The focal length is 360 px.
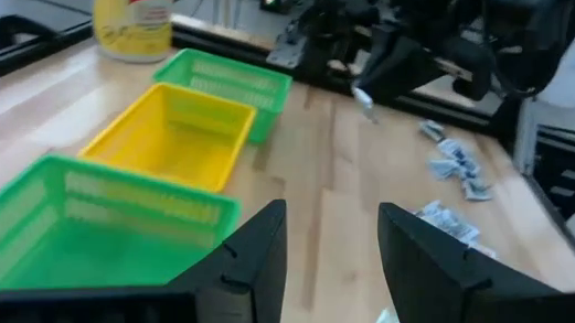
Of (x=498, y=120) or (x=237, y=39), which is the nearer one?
(x=498, y=120)

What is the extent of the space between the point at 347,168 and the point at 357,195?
53mm

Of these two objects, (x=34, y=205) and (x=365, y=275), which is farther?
(x=365, y=275)

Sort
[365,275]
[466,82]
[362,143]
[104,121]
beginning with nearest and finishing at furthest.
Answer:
1. [365,275]
2. [466,82]
3. [104,121]
4. [362,143]

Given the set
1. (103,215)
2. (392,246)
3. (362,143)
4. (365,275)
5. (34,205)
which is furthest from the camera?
(362,143)

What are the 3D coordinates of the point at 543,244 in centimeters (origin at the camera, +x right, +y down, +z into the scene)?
(31.1, 10.1, 41.8)

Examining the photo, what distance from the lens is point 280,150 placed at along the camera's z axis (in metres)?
0.451

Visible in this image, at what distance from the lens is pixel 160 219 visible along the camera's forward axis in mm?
288

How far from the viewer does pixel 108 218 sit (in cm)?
29.1

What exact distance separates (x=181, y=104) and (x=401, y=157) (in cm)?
30.4

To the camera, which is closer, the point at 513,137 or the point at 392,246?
the point at 392,246

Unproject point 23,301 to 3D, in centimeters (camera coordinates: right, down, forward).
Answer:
(-2.6, 1.4, 3.7)

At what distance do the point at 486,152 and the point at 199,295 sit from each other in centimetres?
64.9

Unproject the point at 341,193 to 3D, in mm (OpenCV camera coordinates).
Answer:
(62, 36, 408)

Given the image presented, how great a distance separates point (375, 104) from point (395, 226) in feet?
1.888

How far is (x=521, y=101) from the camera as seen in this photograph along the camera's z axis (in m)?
0.594

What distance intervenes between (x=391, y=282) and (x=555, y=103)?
4446mm

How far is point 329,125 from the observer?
1.748 ft

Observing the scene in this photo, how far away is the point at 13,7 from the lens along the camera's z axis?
8.980 ft

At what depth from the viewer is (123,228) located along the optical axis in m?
0.295

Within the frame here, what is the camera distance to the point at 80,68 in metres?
0.496

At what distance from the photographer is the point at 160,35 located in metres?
0.547

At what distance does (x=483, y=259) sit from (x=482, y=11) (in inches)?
14.59
